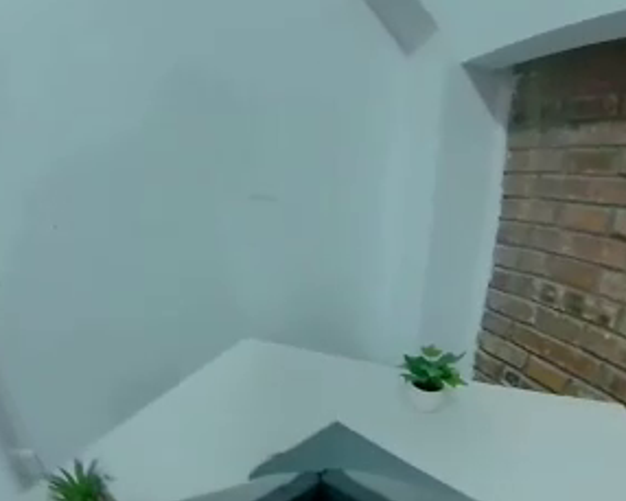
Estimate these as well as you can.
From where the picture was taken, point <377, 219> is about 880 mm away.
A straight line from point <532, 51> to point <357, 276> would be 673 mm long.
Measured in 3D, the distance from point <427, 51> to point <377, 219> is 448 mm.
